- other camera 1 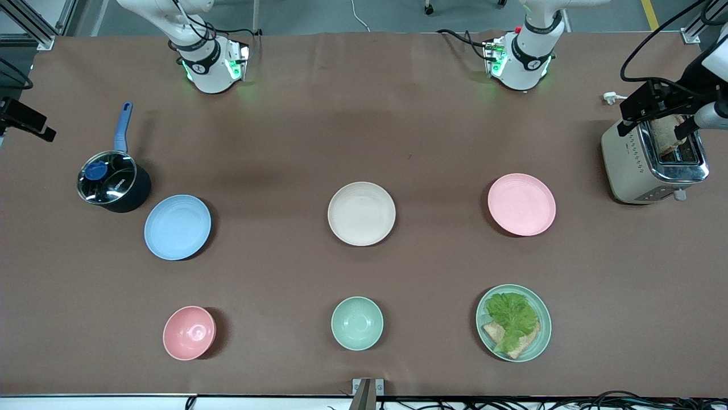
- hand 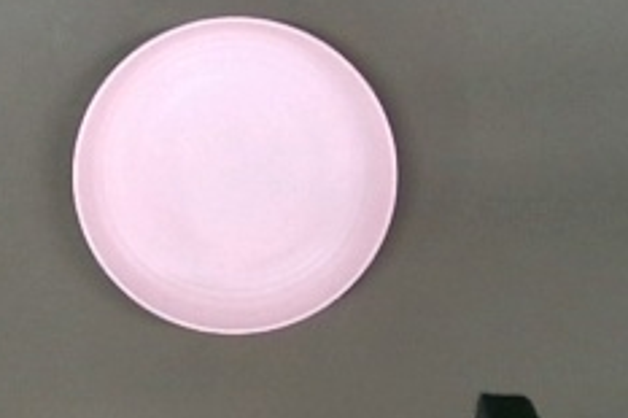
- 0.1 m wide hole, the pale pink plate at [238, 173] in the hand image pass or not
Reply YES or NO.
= NO
